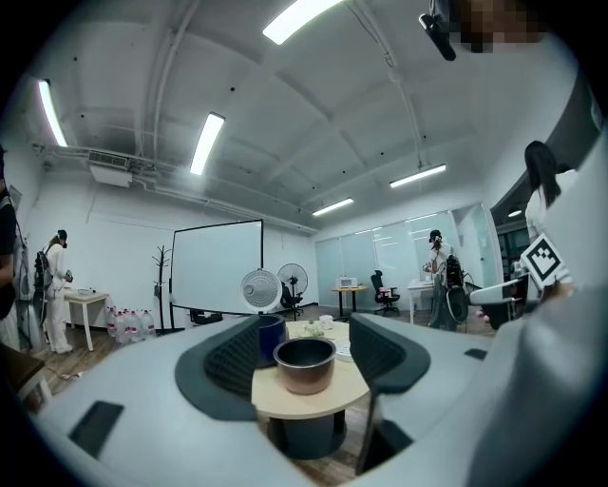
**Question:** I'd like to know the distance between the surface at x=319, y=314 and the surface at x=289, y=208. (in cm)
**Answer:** Best guess: 345.3 cm.

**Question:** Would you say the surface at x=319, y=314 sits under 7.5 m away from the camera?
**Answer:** yes

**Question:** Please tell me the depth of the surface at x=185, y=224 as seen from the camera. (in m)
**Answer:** 2.615 m from the camera.

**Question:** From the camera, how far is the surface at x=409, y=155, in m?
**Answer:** Somewhere near 2.439 m.

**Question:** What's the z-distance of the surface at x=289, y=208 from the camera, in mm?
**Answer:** Maybe 4735 mm.

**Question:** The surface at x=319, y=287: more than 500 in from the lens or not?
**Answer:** no

